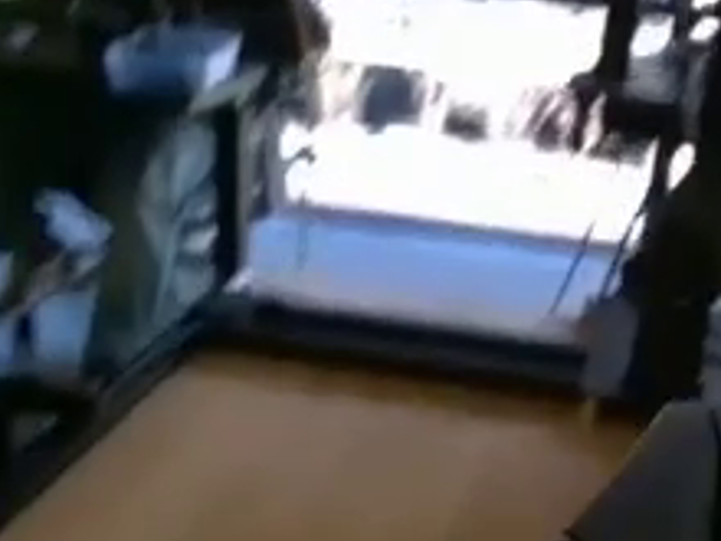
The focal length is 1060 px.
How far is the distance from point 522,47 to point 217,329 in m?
2.42

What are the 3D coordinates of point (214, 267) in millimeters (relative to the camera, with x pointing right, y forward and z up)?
(-313, 2543, 8)

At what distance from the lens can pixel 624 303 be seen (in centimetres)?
85.1

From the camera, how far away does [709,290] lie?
76.2cm

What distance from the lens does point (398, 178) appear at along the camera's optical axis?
3339 mm

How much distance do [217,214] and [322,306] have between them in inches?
61.89

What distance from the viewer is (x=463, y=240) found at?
334.5 centimetres

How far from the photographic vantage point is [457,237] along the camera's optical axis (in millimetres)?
3352

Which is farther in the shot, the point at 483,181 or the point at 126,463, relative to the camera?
the point at 483,181

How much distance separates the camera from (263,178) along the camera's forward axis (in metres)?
2.52

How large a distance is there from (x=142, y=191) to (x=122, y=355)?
1664 mm

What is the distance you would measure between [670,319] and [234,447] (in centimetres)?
32.2

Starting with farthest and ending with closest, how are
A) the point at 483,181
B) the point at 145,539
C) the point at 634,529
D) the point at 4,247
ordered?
the point at 483,181 > the point at 4,247 > the point at 145,539 > the point at 634,529

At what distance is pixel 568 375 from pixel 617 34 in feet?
2.42

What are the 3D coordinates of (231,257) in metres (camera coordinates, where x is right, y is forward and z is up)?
(-0.273, 2.504, 0.030)

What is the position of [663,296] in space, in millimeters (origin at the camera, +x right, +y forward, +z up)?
(226, 768, -20)

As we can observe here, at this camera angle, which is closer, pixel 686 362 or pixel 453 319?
pixel 686 362

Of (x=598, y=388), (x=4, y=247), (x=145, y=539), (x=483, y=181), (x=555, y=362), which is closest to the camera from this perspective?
(x=145, y=539)

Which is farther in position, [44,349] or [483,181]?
[483,181]

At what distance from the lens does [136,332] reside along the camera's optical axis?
2.56m

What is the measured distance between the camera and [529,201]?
128.19 inches

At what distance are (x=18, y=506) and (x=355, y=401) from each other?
23.4 cm

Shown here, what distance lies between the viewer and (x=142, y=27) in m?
2.31
